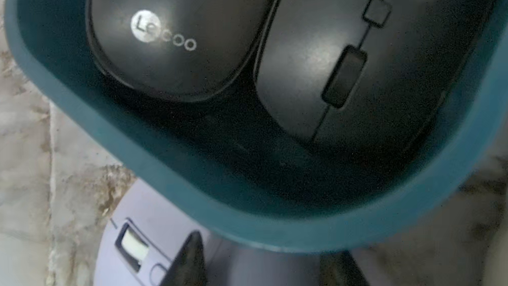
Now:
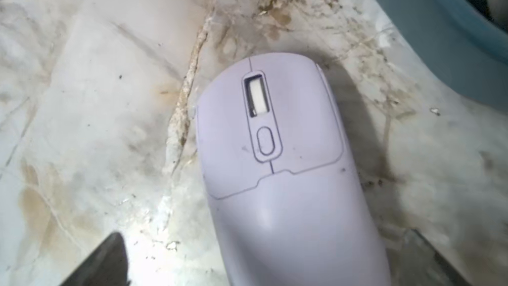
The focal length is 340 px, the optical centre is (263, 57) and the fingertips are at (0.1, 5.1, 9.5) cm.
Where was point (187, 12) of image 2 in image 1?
[27, 259]
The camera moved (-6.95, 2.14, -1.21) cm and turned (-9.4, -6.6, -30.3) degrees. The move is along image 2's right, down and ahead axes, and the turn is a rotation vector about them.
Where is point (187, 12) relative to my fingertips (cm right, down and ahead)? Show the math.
Match in image 1: (27, 259)
Lens distortion: small
Corrected for the turn = (27, 259) rotated by (9.4, 6.6, 30.3) degrees = (43, 65)
Parallax in x = 43 - 187 = -144 px
Pixels from centre = 43 - 263 = -220 px
Depth = (focal length · move right - pixels from centre · move ahead) / parallax = (340 · (-6.95) - (-220) · (-1.21)) / (-144) = (-2363 - 266.2) / (-144) = -2629.2 / (-144) = 18.3 cm
Right of the camera = (x - centre x) · depth / focal length = (187 - 263) · 18.3 / 340 = -4.1 cm
Down from the camera = (y - centre y) · depth / focal length = (12 - 57) · 18.3 / 340 = -2.4 cm
Offset = (right, down, depth) - fingertips = (-4.1, -2.4, 18.3) - (0.1, 5.1, 9.5) = (-4.2, -7.5, 8.8) cm
If I closed now, would that point be between the fingertips? no
